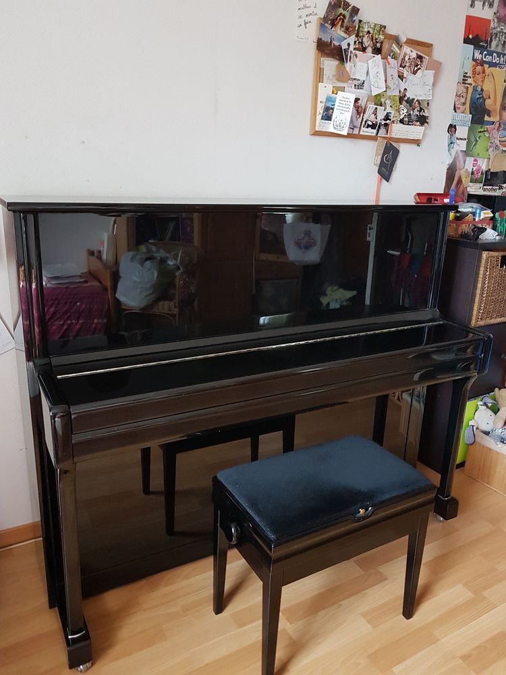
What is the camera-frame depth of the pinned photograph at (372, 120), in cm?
214.2
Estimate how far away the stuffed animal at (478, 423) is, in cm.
241.2
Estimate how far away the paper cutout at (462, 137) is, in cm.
238.0
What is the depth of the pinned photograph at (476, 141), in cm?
249.3
